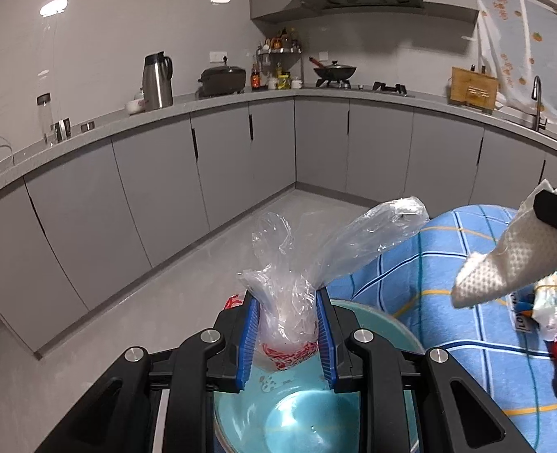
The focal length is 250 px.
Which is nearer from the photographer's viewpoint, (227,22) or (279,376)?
(279,376)

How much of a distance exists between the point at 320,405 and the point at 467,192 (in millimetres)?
1403

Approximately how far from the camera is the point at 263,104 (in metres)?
1.387

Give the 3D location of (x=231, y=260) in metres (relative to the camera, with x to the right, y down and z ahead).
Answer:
(-0.245, 0.177, 1.290)

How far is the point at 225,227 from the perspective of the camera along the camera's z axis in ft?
4.927

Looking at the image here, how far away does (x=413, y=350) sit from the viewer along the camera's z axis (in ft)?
0.715

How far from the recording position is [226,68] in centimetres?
133.1

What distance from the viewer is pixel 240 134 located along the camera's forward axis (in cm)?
133.1

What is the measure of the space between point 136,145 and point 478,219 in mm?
1128

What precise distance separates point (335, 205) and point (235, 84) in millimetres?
1048

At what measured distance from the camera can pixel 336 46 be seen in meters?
1.693

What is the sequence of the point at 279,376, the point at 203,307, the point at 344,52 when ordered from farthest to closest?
the point at 344,52
the point at 203,307
the point at 279,376

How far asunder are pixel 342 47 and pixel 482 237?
6.601 feet

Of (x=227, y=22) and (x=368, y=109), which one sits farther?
(x=227, y=22)

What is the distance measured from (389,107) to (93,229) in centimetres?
160.3

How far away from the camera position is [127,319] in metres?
0.943

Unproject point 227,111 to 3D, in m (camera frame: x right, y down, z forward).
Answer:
(-0.267, -0.595, 1.201)

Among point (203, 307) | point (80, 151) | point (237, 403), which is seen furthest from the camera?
point (203, 307)

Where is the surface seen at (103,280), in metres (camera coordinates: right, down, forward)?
(-0.771, 0.234, 0.905)

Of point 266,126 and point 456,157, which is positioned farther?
point 266,126

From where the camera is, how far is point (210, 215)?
134.8 centimetres

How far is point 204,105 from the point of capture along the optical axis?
1.057m

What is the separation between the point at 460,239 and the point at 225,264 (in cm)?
110.6
